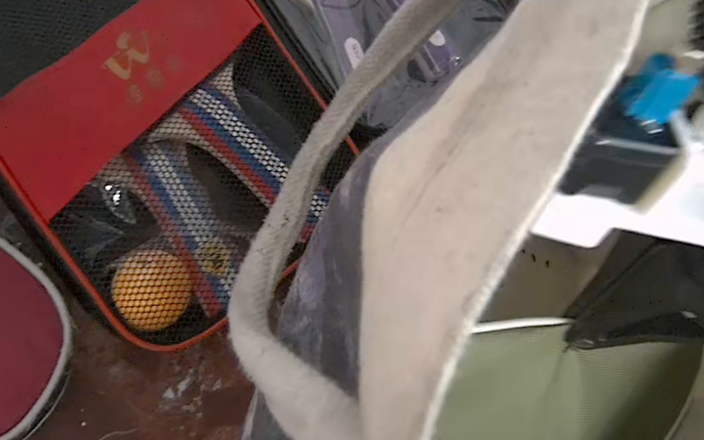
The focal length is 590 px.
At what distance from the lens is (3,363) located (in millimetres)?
280

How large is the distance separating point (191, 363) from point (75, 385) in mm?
58

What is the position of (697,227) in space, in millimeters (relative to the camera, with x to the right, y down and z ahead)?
(105, 2, 175)

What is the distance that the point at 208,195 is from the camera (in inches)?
13.04

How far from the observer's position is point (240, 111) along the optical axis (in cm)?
34.8

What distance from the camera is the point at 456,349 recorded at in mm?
83

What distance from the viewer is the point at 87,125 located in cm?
31.5

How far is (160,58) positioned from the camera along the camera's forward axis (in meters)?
0.338

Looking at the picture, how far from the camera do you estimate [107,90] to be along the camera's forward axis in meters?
0.323

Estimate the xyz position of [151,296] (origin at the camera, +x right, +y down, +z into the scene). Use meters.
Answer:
(-0.105, 0.037, 0.318)

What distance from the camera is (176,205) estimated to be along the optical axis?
1.063 feet

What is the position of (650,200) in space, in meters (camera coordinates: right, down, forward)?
(0.088, -0.006, 0.170)

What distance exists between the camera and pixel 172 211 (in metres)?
0.322
